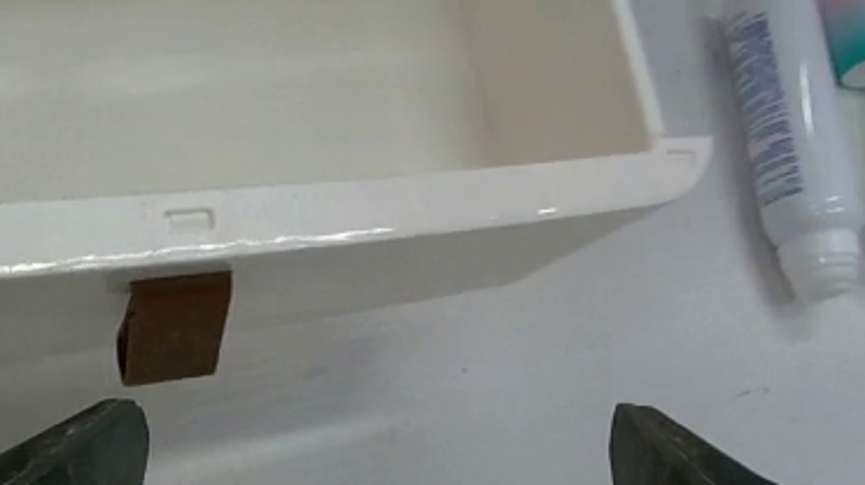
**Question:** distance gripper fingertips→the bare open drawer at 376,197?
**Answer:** 5.5 centimeters

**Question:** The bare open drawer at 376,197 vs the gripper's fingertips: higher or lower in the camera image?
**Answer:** higher

